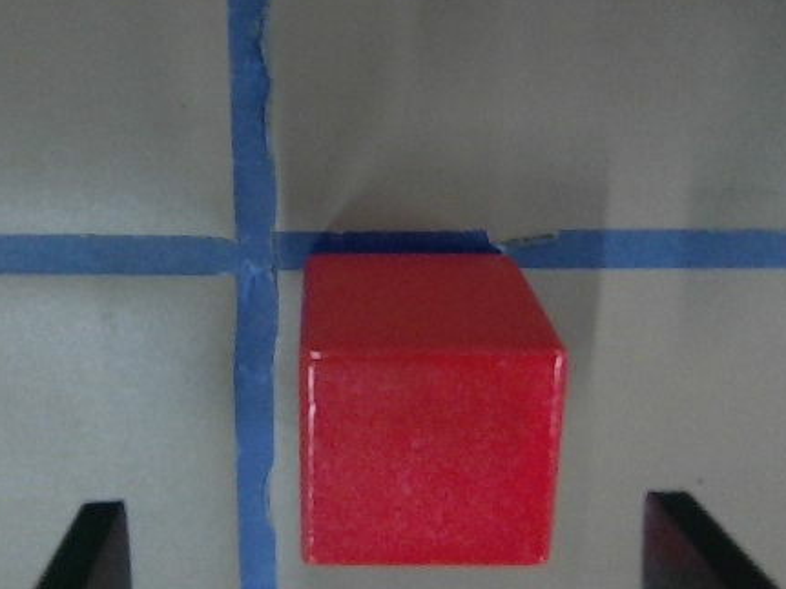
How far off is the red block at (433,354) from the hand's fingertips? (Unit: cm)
3.3 cm
